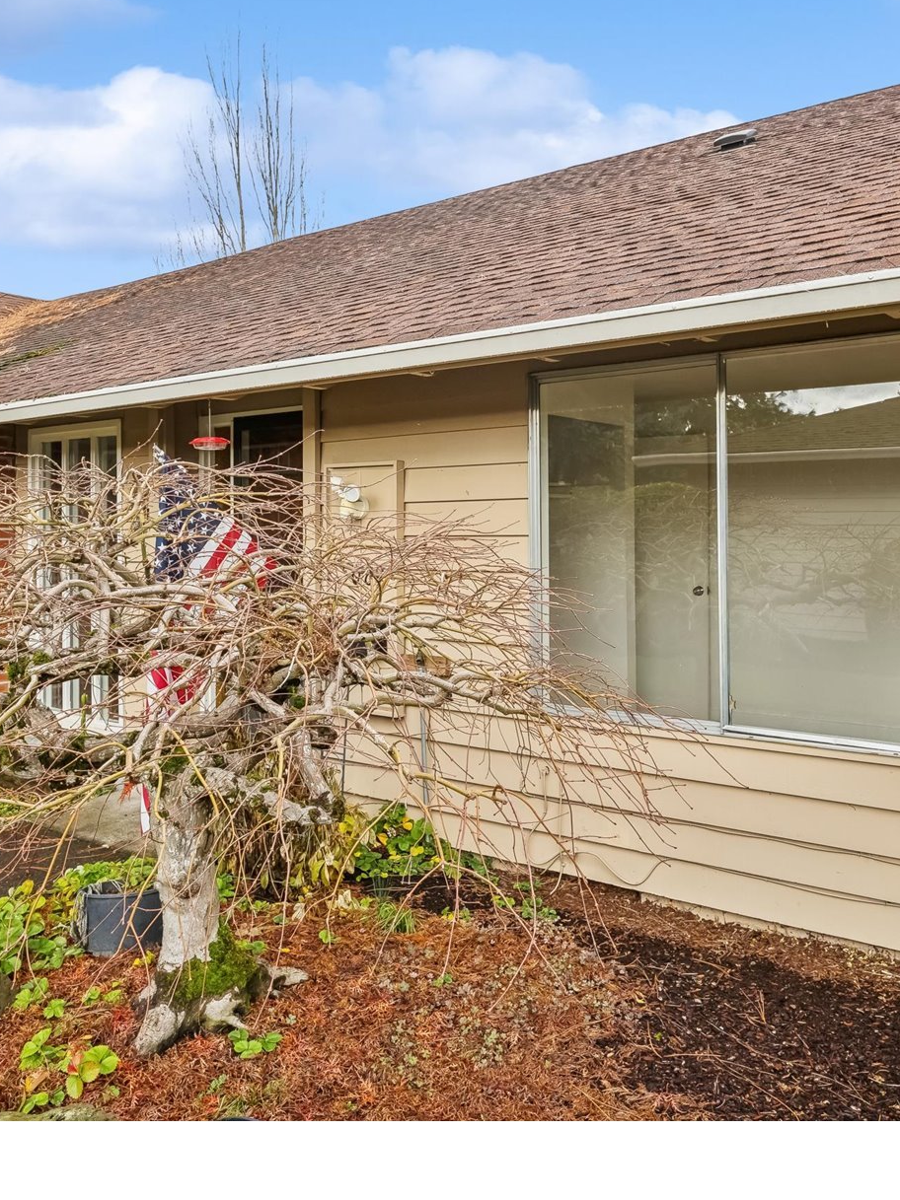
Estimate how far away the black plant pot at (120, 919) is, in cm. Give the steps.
Opposite edges: (78, 918), (162, 918)
True span ≈ 32.3 cm
Span in the image = 162 - 78 = 84 px
Focal length ≈ 990 px
Distance from the camera = focal length × true span / span in the image = 990 × 32.3 / 84 = 380.7 cm
